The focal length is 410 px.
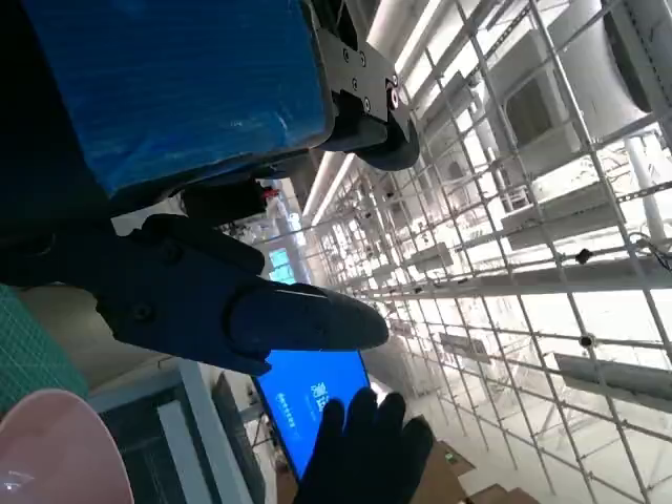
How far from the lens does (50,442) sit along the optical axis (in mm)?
330

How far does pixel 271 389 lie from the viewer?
1232mm

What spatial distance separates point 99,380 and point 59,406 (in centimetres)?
171.9

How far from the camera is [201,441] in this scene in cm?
103.6

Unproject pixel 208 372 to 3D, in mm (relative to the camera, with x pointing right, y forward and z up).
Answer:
(-338, 1098, -314)

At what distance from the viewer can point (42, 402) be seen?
0.313 metres

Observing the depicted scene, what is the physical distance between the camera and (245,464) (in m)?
1.133

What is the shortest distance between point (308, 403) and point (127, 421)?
1.641 feet

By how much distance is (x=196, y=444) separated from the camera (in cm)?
103.4

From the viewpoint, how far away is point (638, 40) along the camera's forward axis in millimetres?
2025

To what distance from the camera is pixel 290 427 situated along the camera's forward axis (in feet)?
4.095

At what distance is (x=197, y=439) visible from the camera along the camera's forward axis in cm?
103.5

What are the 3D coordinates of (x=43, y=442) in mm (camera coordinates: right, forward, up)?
(-233, 327, -151)

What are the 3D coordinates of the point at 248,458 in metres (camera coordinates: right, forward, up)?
(-0.247, 1.172, -0.584)
